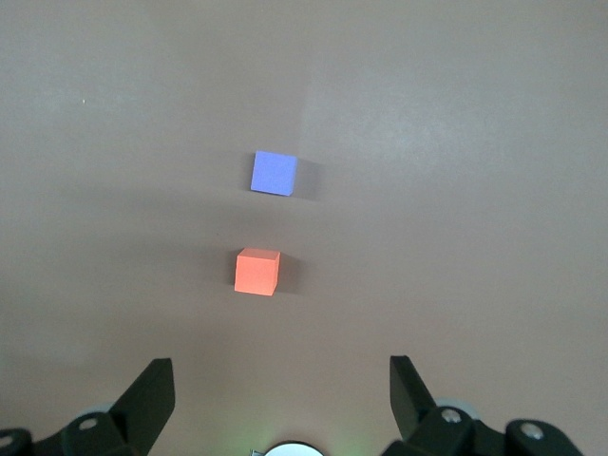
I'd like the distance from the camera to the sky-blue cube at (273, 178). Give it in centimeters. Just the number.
56.3
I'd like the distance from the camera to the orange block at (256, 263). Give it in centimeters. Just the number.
58.9
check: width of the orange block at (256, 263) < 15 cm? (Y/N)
Y
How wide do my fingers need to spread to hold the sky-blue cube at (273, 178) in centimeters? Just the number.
6.4
